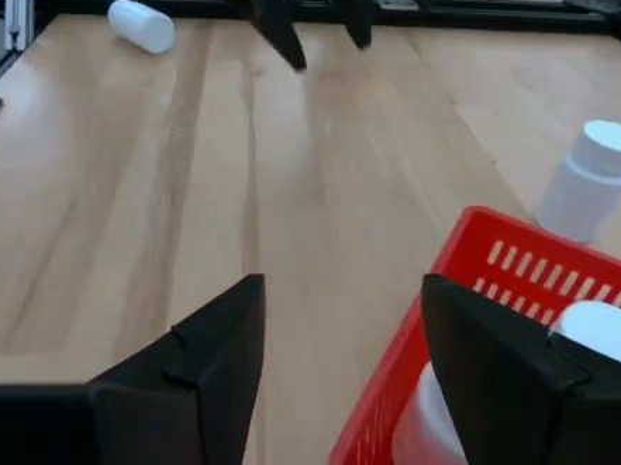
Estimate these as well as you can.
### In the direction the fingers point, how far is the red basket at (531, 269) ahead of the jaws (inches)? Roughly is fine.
4 inches

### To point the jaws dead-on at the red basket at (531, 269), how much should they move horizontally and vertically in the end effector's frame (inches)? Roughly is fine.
4 inches to the right and 2 inches down

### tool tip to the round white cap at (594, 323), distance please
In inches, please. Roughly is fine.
4 inches

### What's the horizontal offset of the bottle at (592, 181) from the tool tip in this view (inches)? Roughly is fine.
6 inches to the right

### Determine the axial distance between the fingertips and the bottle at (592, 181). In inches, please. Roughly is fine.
6 inches

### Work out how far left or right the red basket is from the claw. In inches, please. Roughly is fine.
4 inches to the right

